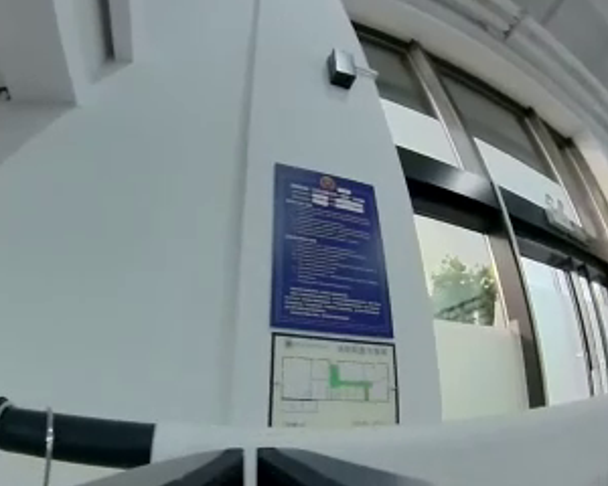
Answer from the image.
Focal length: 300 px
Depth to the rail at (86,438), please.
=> Close to 0.096 m.
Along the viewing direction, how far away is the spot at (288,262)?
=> 0.685 m.
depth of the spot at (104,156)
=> Somewhere near 0.676 m.
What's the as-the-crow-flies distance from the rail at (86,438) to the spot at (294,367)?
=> Straight line: 0.507 m.
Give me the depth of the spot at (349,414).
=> I'd say 0.561 m.
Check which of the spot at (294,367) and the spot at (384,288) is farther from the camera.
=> It's the spot at (384,288).
